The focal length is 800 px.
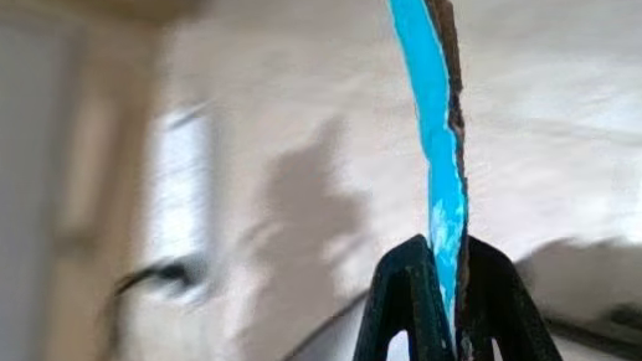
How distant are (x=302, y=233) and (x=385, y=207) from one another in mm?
124

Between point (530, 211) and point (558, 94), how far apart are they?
0.355 ft

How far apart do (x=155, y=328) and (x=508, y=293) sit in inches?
41.12

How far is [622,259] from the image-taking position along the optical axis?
0.681m

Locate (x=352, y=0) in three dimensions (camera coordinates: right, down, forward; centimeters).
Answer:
(3.6, -19.2, 90.6)

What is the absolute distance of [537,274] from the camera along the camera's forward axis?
0.735 metres

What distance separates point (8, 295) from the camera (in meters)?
1.041

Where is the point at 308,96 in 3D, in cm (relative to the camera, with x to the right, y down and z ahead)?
(-1.2, -9.3, 94.3)

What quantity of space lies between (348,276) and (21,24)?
1.613ft

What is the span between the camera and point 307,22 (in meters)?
0.949

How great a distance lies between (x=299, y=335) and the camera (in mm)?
923

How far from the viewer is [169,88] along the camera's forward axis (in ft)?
3.661

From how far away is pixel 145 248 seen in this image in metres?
1.124

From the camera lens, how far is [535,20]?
2.476 feet

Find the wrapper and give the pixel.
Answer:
(425, 77)
